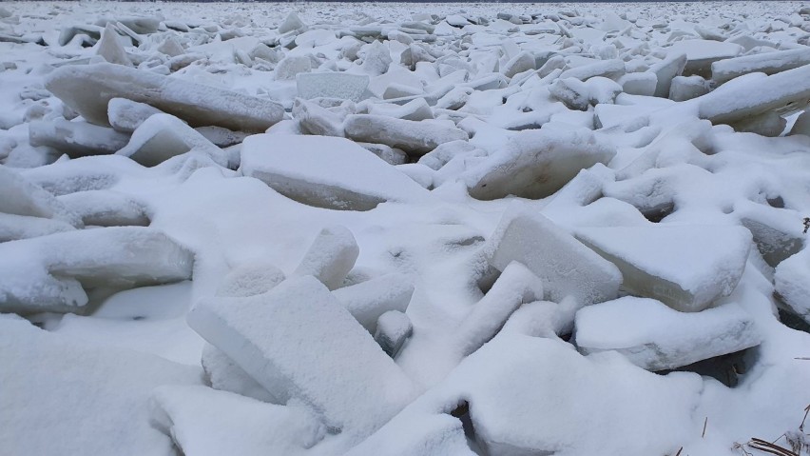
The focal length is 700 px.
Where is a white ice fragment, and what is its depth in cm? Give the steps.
Position in the image: (159, 95)
Edges: (47, 80), (282, 114)
Span in pixels = √((282 - 47)² + (114 - 80)²) = 237 px
True span ≈ 160.0 cm
Depth = focal length × true span / span in pixels = 700 × 160.0 / 237 = 472.6 cm
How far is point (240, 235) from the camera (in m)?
3.314
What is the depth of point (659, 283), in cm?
268.5
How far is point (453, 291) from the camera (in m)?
3.026
